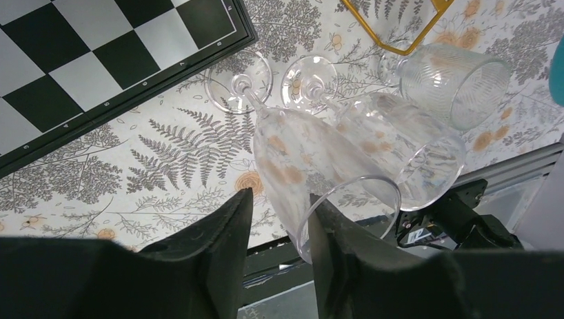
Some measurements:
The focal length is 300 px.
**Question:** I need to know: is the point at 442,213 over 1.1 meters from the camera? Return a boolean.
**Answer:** false

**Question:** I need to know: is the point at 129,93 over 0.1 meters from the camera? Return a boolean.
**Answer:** true

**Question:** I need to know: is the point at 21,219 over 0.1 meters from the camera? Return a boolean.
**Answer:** true

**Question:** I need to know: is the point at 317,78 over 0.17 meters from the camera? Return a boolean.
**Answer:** true

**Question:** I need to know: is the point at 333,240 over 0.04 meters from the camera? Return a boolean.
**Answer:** true

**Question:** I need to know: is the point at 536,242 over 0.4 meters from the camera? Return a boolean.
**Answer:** true

